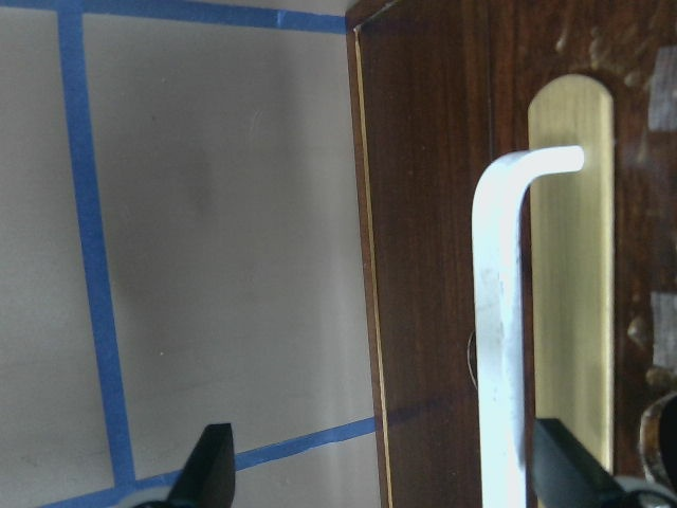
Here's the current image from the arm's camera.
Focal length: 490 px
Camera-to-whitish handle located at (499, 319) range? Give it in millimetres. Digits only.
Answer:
141
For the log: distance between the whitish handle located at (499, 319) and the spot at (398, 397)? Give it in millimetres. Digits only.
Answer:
151
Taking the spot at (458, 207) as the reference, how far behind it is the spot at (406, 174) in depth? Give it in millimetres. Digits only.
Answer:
32
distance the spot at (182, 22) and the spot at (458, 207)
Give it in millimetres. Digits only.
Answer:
164
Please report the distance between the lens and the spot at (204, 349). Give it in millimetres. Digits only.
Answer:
263
